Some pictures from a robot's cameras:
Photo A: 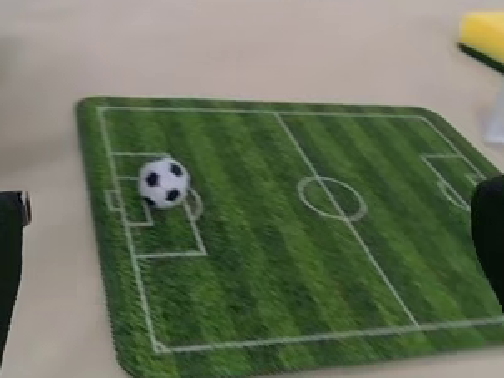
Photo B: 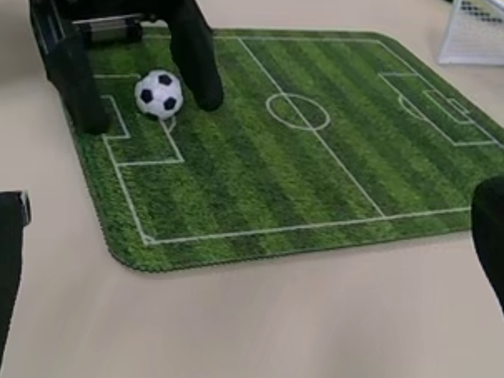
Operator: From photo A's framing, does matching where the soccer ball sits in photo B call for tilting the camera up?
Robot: no
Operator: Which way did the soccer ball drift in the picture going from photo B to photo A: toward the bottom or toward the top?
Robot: toward the bottom
